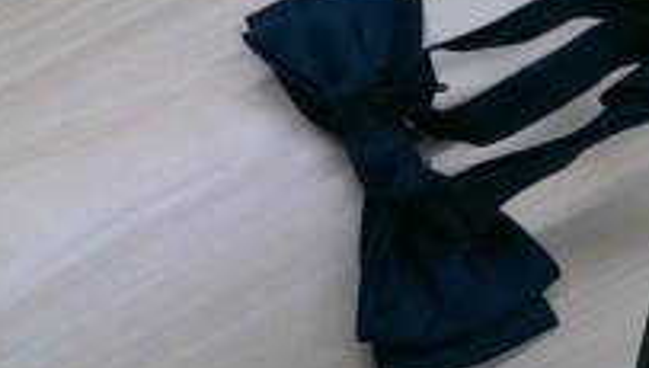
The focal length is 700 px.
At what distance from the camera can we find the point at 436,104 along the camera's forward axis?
0.688ft

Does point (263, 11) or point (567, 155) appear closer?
point (567, 155)

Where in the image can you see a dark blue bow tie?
(445,203)

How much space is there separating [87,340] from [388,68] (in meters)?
0.115

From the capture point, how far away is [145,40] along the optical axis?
223mm

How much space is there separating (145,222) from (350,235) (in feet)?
0.197

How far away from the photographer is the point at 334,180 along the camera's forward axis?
0.666 ft

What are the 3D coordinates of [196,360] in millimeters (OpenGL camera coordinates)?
(-36, -49, -186)

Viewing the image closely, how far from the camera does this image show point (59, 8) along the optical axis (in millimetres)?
229

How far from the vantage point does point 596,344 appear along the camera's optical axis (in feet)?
0.603

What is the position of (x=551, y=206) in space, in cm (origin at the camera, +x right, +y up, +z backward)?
(6.1, -0.7, -19.8)

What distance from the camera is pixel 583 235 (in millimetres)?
194

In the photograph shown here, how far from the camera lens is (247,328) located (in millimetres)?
189

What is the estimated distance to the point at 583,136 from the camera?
0.166 meters

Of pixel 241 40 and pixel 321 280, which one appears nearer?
pixel 321 280

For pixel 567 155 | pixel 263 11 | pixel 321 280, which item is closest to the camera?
pixel 567 155

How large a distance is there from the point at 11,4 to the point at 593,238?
19.6 cm

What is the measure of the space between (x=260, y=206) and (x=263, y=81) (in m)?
0.040
